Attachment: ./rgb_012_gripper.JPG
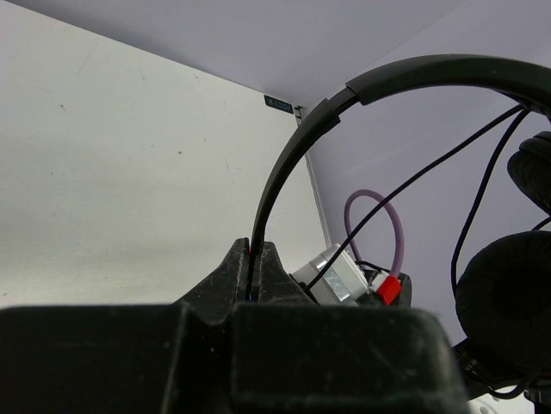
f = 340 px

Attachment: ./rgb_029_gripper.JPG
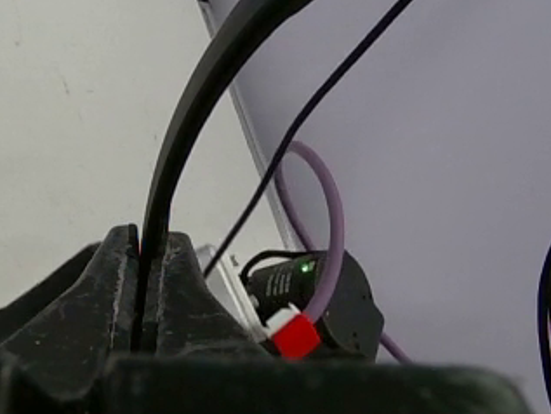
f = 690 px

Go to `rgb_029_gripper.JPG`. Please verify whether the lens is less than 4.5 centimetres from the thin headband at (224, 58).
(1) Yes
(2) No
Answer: 2
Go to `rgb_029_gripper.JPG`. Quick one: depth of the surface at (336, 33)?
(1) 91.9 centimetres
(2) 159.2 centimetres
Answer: 1
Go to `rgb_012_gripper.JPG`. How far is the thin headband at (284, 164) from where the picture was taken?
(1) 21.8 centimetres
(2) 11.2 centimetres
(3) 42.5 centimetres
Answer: 2
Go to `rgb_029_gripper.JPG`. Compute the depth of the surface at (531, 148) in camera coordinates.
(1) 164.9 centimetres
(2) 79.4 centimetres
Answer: 2
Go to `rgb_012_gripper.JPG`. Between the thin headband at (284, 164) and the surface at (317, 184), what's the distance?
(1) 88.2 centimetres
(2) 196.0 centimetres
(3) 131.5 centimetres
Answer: 1
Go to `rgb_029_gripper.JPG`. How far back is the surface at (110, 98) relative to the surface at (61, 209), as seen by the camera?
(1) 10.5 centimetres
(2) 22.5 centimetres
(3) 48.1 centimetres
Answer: 1
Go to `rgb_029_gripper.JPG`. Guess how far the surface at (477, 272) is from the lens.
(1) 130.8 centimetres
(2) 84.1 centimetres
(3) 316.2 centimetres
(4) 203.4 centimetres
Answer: 2
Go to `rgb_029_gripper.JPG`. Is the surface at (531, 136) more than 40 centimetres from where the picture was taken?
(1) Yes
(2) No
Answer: 1
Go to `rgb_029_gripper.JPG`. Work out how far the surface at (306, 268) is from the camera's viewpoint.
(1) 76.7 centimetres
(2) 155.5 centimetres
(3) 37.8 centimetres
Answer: 3
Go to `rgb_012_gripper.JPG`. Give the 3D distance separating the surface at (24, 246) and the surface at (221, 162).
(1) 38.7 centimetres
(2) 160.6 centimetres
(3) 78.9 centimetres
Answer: 1
